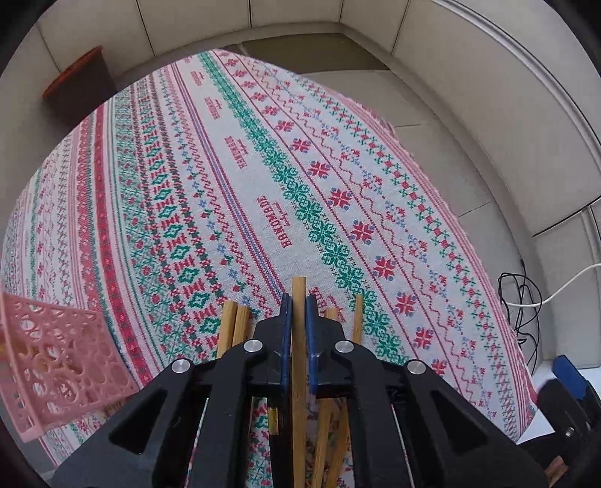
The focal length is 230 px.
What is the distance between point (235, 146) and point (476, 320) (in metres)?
0.241

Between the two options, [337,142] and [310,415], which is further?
[337,142]

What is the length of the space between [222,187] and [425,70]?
2.481ft

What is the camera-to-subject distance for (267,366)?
72 millimetres

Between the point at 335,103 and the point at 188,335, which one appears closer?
the point at 188,335

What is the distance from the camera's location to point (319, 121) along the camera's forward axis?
18.7cm

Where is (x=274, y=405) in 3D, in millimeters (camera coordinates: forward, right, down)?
(112, -16, 95)

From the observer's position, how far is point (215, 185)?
0.161 meters

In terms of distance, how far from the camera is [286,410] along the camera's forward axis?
0.360 ft

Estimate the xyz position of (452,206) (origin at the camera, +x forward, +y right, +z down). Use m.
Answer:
(0.476, 0.374, -0.095)

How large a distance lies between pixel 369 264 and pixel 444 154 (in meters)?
0.594

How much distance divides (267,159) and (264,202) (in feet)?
0.127

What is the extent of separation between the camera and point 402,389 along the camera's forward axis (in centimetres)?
6.2

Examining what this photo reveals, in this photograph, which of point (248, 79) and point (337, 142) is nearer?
point (337, 142)

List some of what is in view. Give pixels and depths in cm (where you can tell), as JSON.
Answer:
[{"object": "pink perforated basket", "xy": [56, 360]}, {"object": "patterned tablecloth", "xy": [233, 169], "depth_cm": 16.6}]

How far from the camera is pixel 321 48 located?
0.682 m

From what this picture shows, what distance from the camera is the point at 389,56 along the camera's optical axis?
1.972 ft

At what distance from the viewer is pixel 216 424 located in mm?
44
